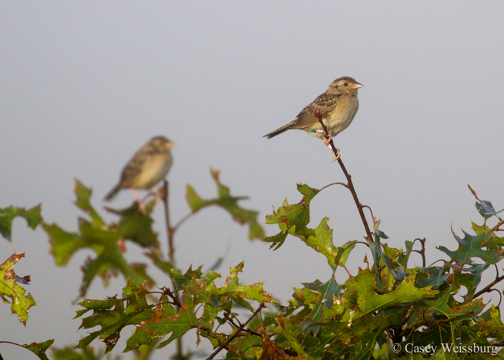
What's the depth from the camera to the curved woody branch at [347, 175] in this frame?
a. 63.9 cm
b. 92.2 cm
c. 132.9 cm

a. 63.9 cm

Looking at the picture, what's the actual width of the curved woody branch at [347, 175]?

0.5 cm

